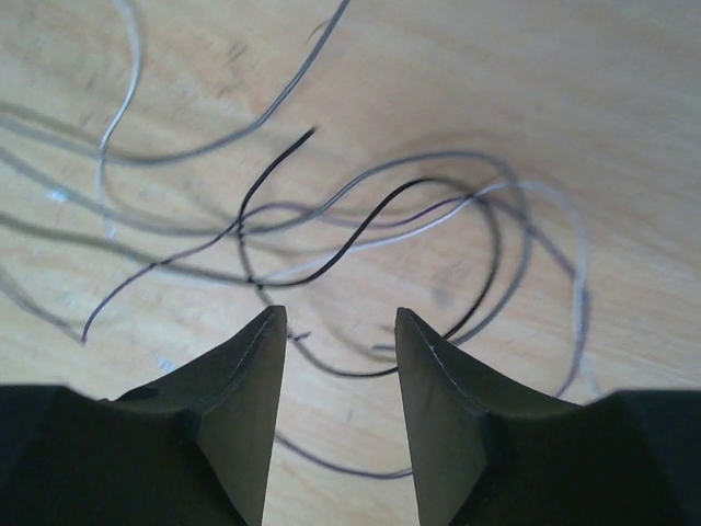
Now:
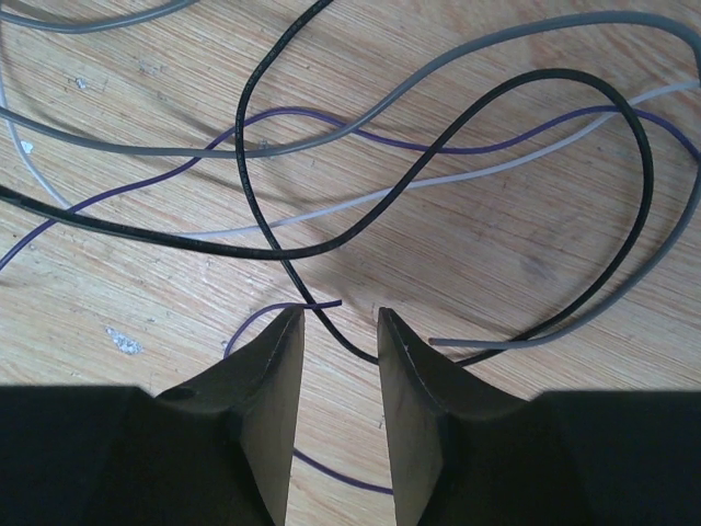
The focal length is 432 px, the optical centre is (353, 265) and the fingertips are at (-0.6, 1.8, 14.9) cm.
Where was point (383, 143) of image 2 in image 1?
[334, 223]
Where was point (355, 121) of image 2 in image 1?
[317, 210]
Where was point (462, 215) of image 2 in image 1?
[389, 265]
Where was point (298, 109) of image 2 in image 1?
[282, 204]
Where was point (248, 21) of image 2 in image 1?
[252, 156]
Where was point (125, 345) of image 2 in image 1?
[166, 367]
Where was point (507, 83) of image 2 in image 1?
[406, 184]
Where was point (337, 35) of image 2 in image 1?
[305, 161]
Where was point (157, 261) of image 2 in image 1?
[191, 305]
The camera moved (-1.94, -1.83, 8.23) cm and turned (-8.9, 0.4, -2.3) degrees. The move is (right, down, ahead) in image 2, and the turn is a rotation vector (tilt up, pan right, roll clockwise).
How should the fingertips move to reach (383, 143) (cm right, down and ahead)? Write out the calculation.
Match in image 1: (334, 223)
Lens distortion: small
Corrected for the turn = (334, 223) rotated by (8.9, -0.4, 2.3) degrees = (334, 153)
Shift in x = 334 - 383 = -49 px
Pixels from centre = 334 - 353 = -19 px
Depth = (focal length * move right - pixels from centre * move ahead) / shift = (432 * (-1.94) - (-19) * 8.23) / (-49) = (-838.08 - (-156.37)) / (-49) = -681.71 / (-49) = 13.9 cm
Right of the camera = (x - centre x) * depth / focal length = (383 - 353) * 13.9 / 432 = 1.0 cm
Down from the camera = (y - centre y) * depth / focal length = (143 - 265) * 13.9 / 432 = -3.9 cm
Offset = (right, down, depth) - fingertips = (1.0, -3.9, 13.9) - (-0.6, 1.8, 14.9) = (1.6, -5.7, -1.0) cm
Would the fingertips close on that exact spot? no
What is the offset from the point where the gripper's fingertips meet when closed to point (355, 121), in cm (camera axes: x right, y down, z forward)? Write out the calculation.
Match in image 1: (317, 210)
Lens distortion: small
Corrected for the turn = (317, 210) rotated by (8.9, -0.4, 2.3) degrees = (316, 138)
Shift in x = 316 - 355 = -39 px
Pixels from centre = 316 - 353 = -37 px
Depth = (focal length * move right - pixels from centre * move ahead) / shift = (432 * (-1.94) - (-37) * 8.23) / (-39) = (-838.08 - (-304.51)) / (-39) = -533.57 / (-39) = 13.7 cm
Right of the camera = (x - centre x) * depth / focal length = (355 - 353) * 13.7 / 432 = 0.1 cm
Down from the camera = (y - centre y) * depth / focal length = (121 - 265) * 13.7 / 432 = -4.6 cm
Offset = (right, down, depth) - fingertips = (0.1, -4.6, 13.7) - (-0.6, 1.8, 14.9) = (0.7, -6.4, -1.2) cm
Would the fingertips close on that exact spot? no
